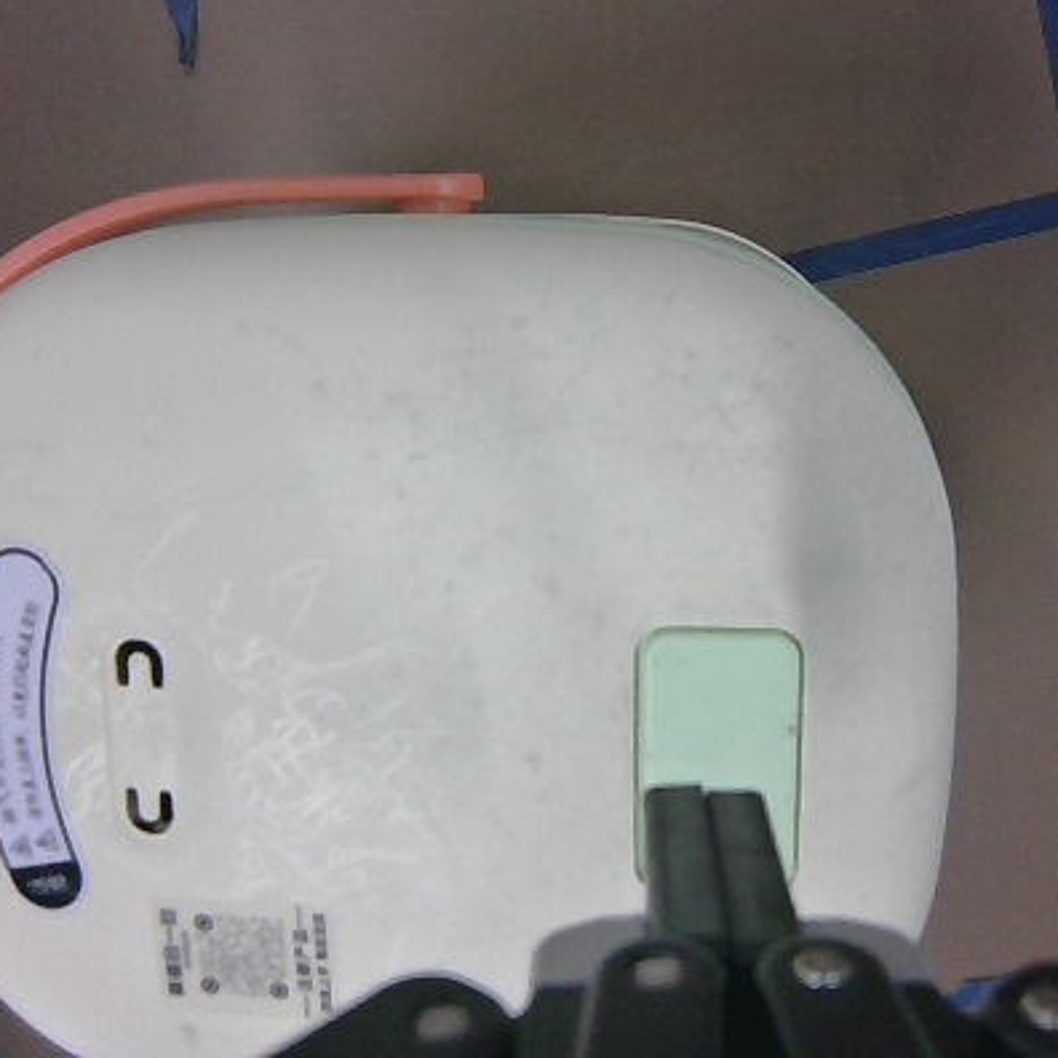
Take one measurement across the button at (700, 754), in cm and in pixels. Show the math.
Actual size ≈ 2.6 cm
Endpoints: (634, 754), (800, 754)
Size in pixels = 800 − 634 = 166 px
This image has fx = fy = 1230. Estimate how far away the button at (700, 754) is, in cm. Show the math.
Depth = focal length × actual size ÷ size in pixels = 1230 × 2.6 ÷ 166 = 19.3 cm
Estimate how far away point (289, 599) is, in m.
0.195
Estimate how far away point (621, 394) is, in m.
0.186
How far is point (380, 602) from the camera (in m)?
0.193
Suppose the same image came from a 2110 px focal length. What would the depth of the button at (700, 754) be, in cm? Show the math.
Depth = focal length × actual size ÷ size in pixels = 2110 × 2.6 ÷ 166 = 33.0 cm
